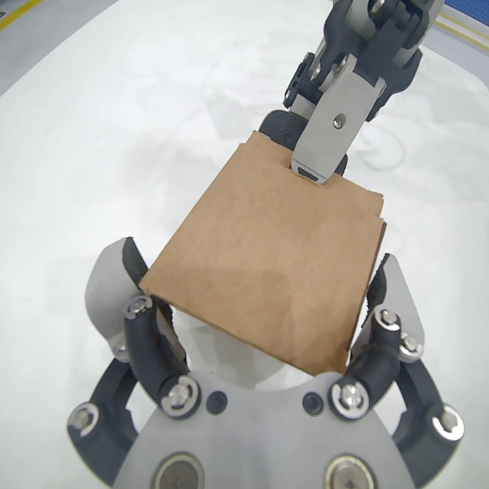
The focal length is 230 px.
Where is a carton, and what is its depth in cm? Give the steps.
Location: (271, 256)
Endpoints: (193, 208), (364, 294)
Span in the image = √((364 − 193)² + (294 − 208)²) = 191 px
Physical span ≈ 8.1 cm
Distance = focal length × physical span / span in the image = 230 × 8.1 / 191 = 9.8 cm
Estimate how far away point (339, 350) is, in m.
0.085
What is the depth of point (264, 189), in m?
0.104
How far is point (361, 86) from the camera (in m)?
0.093
